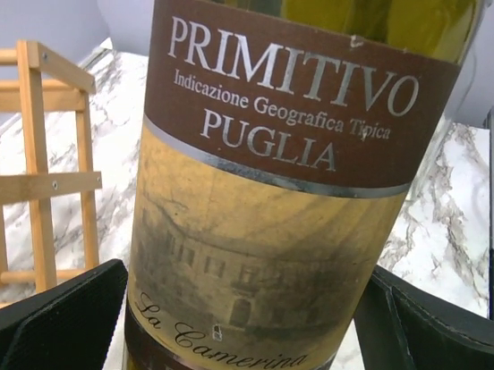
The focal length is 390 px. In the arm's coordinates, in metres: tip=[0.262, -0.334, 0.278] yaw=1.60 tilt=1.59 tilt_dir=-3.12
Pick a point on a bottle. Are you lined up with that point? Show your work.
Bottle: at (302, 85)
Going straight down, the gripper lands: below the image
Gap right in the image ~ 0.016 m
Gap up in the image ~ -0.020 m (measured parallel to the ground, though from here the point appears above the landing spot)
Image right, in the arm's axes = (cos(yaw), sin(yaw)) = (cos(1.60), sin(1.60)) = (-0.029, 1.000)
Image up, in the arm's axes = (-sin(yaw), cos(yaw)) = (-1.000, -0.029)
Move = gap right * image right + gap up * image up = 0.016 * (-0.029, 1.000) + (-0.020) * (-1.000, -0.029) = (0.020, 0.017) m
Goal = tip + move = (0.262, -0.334) + (0.020, 0.017) = (0.282, -0.317) m
Length of the move = sqrt(0.020**2 + 0.017**2) = 0.026 m
Lined up (within 0.02 m)? 0.026 >= 0.02, so no
